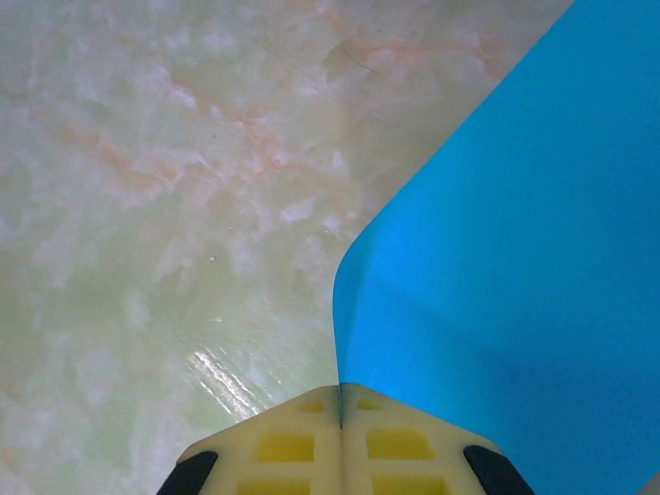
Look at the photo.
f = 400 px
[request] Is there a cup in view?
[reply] No, there is no cup in view.
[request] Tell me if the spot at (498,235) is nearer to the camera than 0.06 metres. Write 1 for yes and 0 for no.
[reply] 0
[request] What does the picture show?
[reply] A pale yellow gripper meets the edge of a smooth blue sheet above a glossy, marble-patterned surface.
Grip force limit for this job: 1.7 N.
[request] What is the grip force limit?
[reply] 1.7 N
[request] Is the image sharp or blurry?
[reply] Mostly sharp
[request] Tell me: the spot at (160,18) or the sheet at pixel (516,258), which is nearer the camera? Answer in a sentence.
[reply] The sheet at pixel (516,258) sits closer.
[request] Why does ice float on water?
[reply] Ice floats because it is less dense than liquid water.
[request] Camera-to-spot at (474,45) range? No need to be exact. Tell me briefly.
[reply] Around 0.15 metres.
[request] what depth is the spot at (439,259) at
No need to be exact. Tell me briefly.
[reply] Looks like 0.12 metres.
